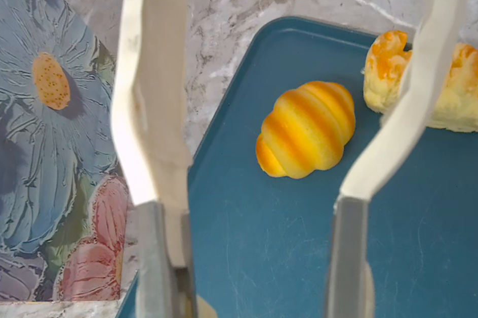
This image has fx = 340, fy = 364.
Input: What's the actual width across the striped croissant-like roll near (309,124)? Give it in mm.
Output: About 74 mm.
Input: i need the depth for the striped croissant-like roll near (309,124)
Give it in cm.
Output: That's 26.1 cm.
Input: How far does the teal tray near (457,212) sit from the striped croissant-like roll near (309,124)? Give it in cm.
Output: Roughly 13.2 cm in a straight line.
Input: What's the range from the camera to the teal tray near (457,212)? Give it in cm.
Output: It's 26.4 cm away.
